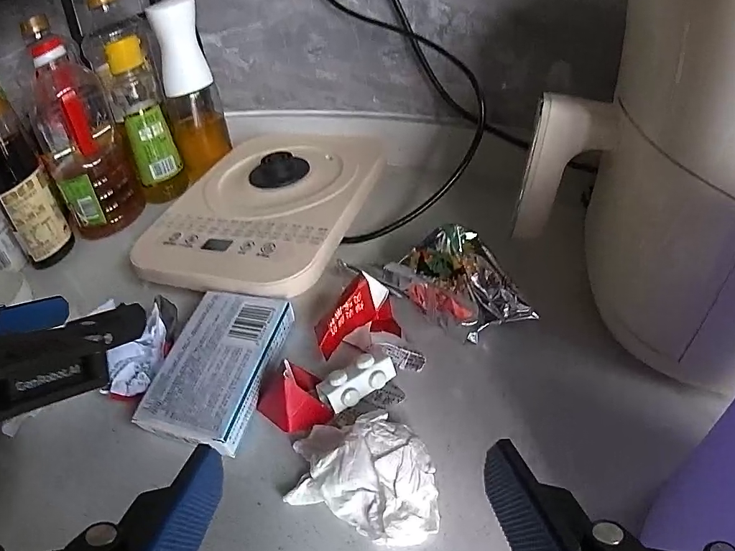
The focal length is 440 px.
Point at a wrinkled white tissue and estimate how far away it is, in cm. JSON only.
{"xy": [373, 470], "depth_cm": 20.2}
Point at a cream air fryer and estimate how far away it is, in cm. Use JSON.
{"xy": [701, 224], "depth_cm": 16.0}
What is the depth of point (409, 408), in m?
0.245
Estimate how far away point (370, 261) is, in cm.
33.0
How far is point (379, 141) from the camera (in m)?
0.410
